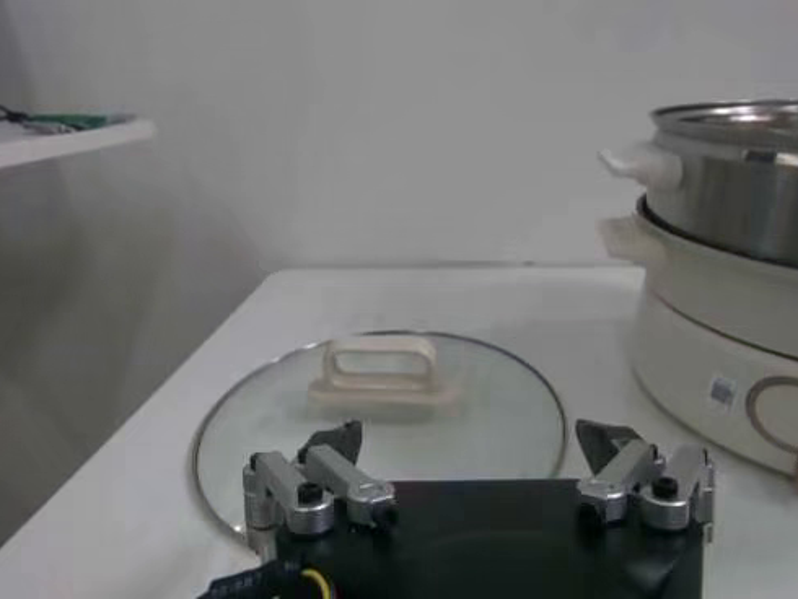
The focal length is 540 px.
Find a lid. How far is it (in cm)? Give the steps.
Pixel: (455, 406)
Endpoints: (192, 454), (551, 388)
Size in the image = sqrt((551 - 192)^2 + (454 - 388)^2) = 365 px
Real size: about 28.6 cm
Distance = focal length * real size / size in the image = 540 * 28.6 / 365 = 42.3 cm
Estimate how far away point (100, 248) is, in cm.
76.7
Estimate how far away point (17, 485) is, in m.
0.965
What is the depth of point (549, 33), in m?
0.619
